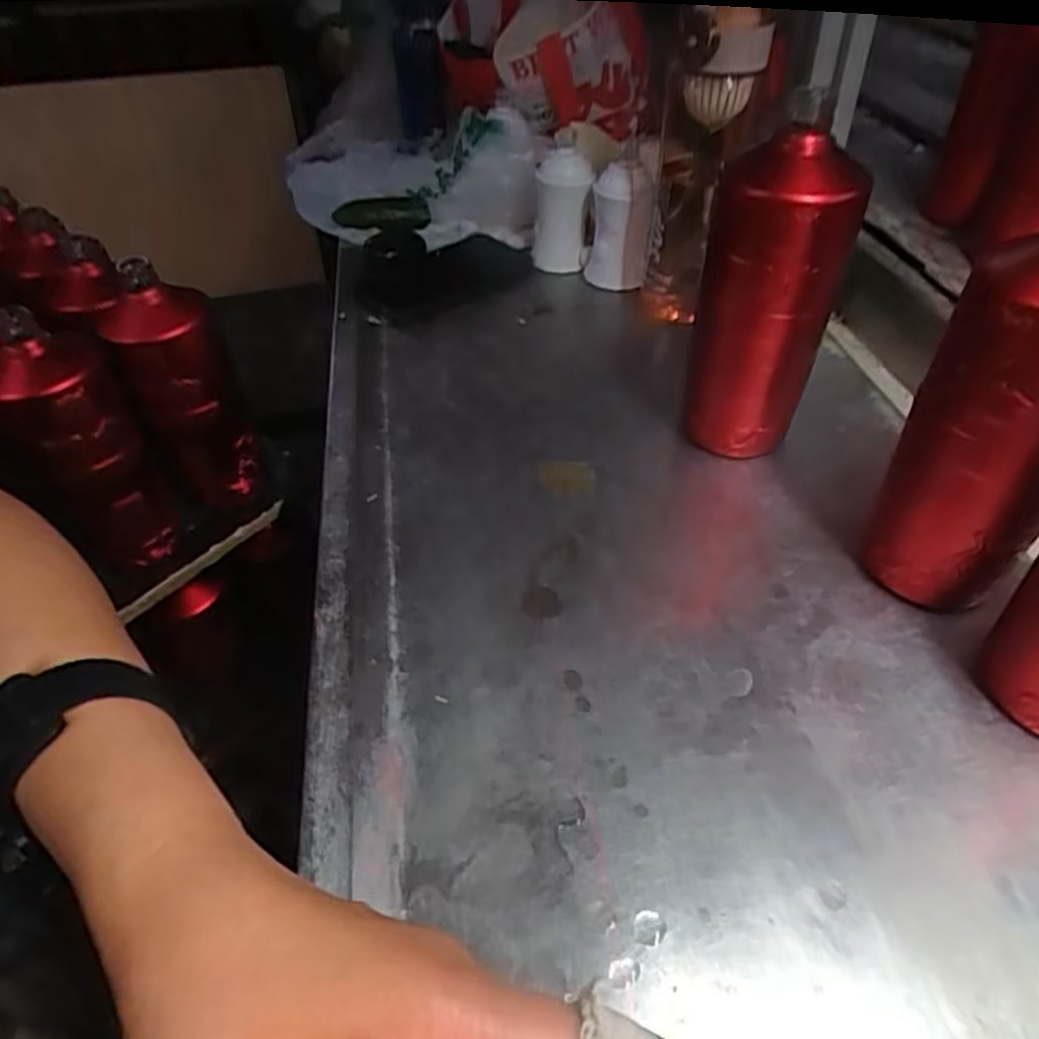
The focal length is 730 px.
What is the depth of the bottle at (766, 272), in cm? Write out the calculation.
Endpoints: (824, 89), (705, 450)
True size ~ 25.0 cm
Apparent size = sqrt((824 - 705)**2 + (450 - 89)**2) = 380 px
Depth = focal length * true size / apparent size = 730 * 25.0 / 380 = 48.0 cm
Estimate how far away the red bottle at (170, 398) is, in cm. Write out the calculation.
Endpoints: (122, 259), (247, 503)
True size ~ 23.4 cm
Apparent size = sqrt((247 - 122)**2 + (503 - 259)**2) = 274 px
Depth = focal length * true size / apparent size = 730 * 23.4 / 274 = 62.3 cm
